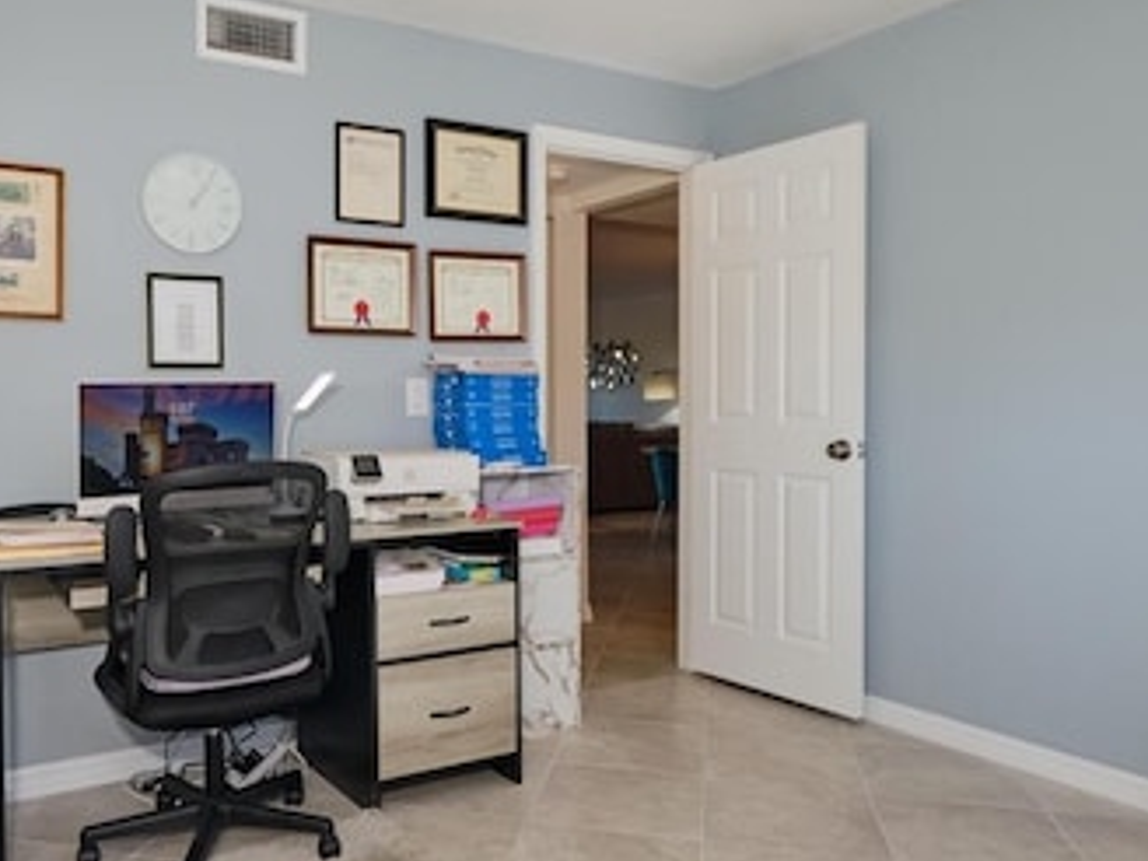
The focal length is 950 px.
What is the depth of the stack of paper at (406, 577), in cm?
272.7
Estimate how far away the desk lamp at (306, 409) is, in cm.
306.4
